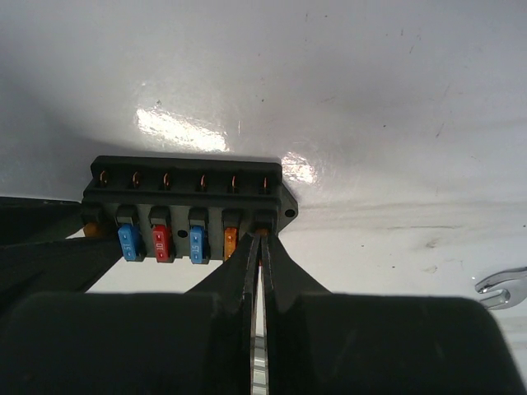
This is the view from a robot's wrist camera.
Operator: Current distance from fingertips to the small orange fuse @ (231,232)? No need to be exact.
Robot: Approximately 1 centimeter.
